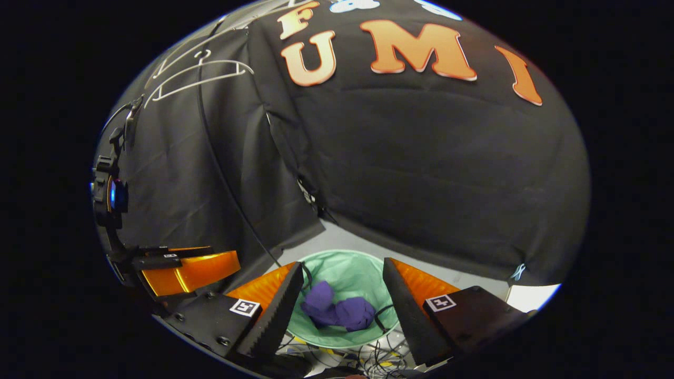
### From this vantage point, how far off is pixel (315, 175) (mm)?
About 1083 mm from the camera.

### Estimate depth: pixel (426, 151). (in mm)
550 mm from the camera.

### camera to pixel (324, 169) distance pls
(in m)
Somewhere near 0.989 m.

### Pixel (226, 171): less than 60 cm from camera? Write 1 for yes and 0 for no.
0

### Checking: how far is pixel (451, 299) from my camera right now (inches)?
2.4 in.

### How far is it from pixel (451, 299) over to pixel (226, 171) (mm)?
About 1075 mm apart.

